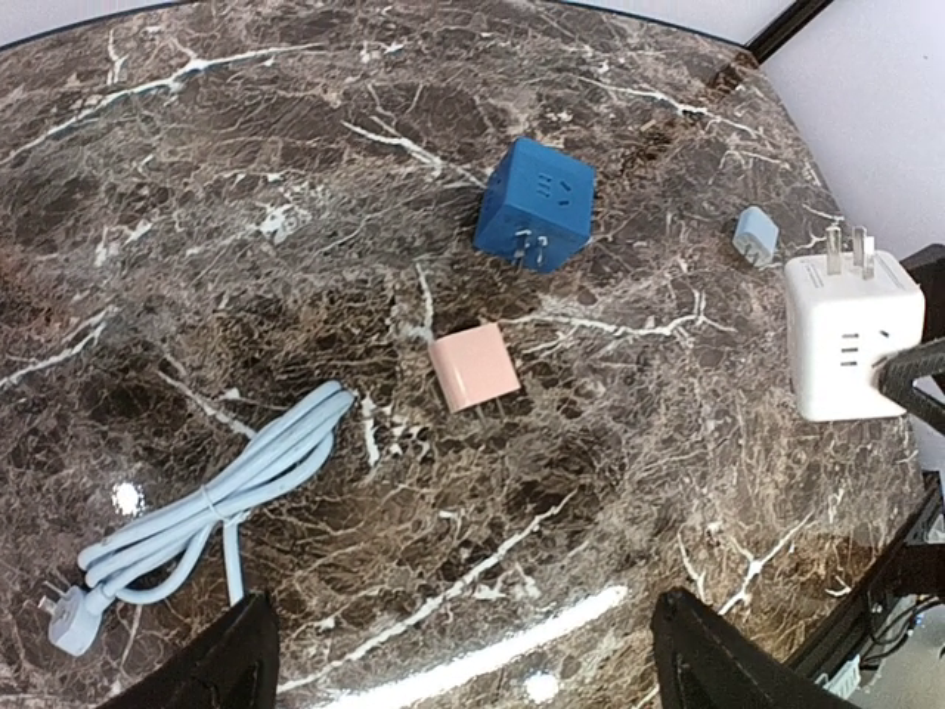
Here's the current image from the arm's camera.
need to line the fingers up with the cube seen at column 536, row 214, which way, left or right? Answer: right
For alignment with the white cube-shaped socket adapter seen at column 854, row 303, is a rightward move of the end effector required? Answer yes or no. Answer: yes
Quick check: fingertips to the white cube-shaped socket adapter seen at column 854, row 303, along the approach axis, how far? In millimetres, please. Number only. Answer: 85
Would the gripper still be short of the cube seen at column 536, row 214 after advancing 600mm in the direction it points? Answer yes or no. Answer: no
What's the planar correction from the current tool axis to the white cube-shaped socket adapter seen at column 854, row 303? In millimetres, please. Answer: right: 147 / up: 44
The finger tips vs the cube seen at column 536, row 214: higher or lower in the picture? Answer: lower
